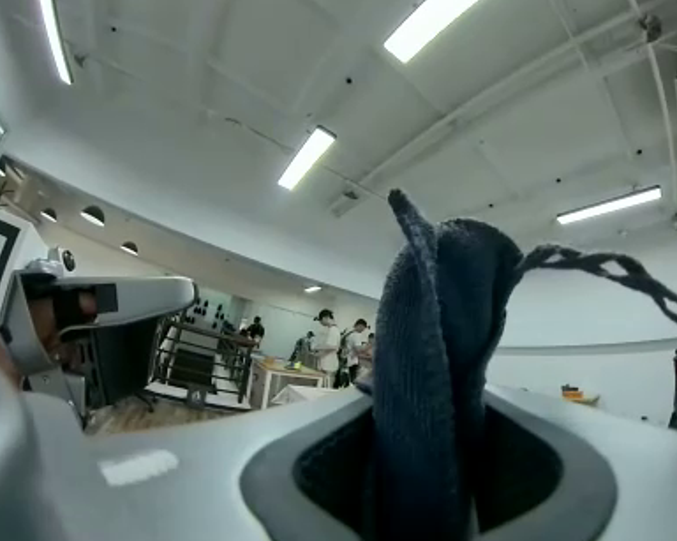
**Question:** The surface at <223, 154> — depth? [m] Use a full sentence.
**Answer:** The range from the camera to the surface at <223, 154> is 4.02 metres.

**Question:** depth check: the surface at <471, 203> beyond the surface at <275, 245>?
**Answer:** no

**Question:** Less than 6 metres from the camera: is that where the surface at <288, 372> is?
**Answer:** yes

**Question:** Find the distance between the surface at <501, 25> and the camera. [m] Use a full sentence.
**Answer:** Looking through the camera, the surface at <501, 25> is about 1.33 metres away.

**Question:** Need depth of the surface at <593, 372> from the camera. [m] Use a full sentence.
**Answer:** Measured from the camera, the surface at <593, 372> is 2.64 metres away.

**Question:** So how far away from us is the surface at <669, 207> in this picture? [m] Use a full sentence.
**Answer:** From where the picture was taken, the surface at <669, 207> is about 1.73 metres away.

